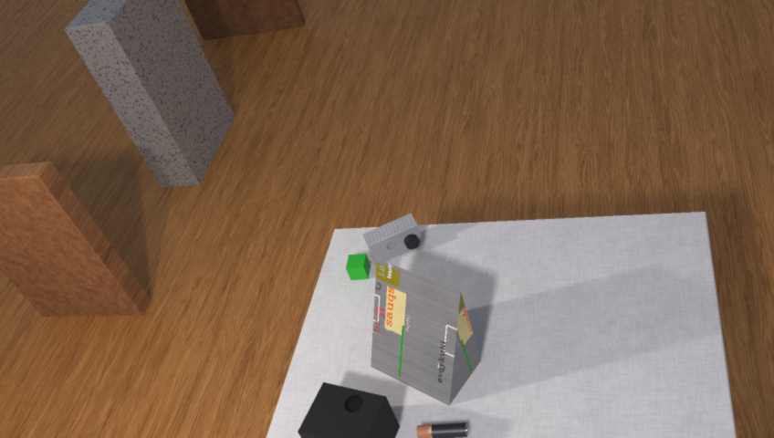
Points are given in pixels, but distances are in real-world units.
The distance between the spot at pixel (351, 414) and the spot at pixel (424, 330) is 14.8 centimetres.
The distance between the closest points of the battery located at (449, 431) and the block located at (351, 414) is 2.9 centimetres.
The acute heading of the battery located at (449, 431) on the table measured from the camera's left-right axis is 5°.
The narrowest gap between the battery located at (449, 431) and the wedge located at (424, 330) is 3.5 centimetres.
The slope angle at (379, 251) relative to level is 90°.
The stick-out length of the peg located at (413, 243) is 1.1 centimetres.
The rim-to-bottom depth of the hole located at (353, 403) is 1.1 centimetres.
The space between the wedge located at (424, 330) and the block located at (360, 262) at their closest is 12.2 centimetres.
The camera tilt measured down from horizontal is 42°.
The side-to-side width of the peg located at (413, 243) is 2.4 centimetres.
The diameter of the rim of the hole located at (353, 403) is 2.7 centimetres.
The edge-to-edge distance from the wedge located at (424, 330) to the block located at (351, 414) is 5.8 centimetres.
